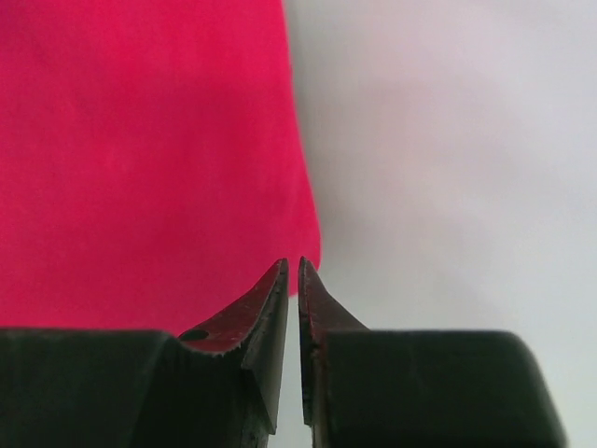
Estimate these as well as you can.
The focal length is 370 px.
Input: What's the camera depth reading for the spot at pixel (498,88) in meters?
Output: 0.191
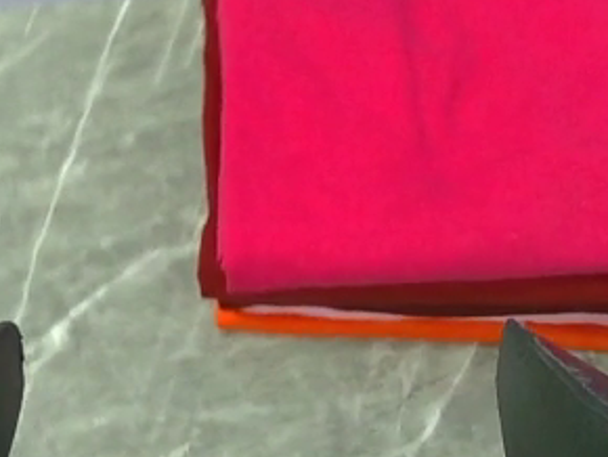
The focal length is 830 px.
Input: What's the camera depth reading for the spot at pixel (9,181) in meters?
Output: 0.537
